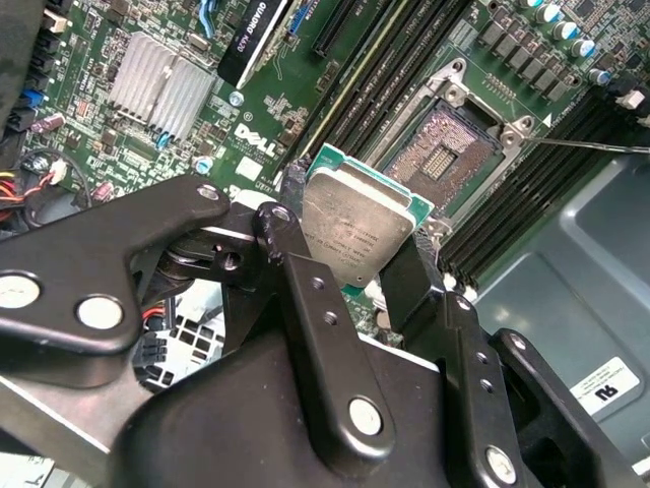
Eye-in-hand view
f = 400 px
Please tell me the depth of the cpu seen at <360, 230> as seen from the camera. Give it in inches. No need to be exact. -> 6 in
Estimate depth: the surface at <44, 47>. Give it in inches. No need to be exact. -> 8 in
In the actual world, the surface at <130, 160> is how far from the cpu seen at <360, 230> in inches? No need to be exact. -> 7 in
Work out how far the surface at <591, 252> is from the camera's viewpoint. Give it in inches. No need to be exact. -> 9 in
Give me the depth of the surface at <530, 24>. Give it in inches. No need to be exact. -> 8 in
Work out whether the surface at <456, 18> or the surface at <130, 160> is the more distant one. -> The surface at <130, 160>
